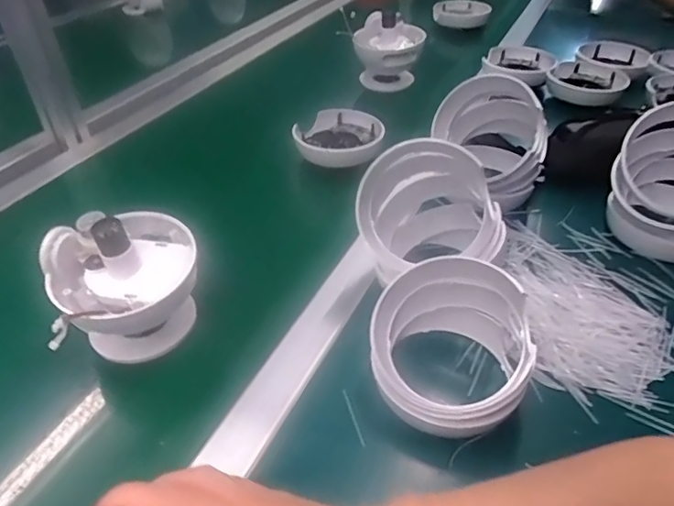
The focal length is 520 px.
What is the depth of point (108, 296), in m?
0.390
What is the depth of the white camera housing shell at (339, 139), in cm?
69.3
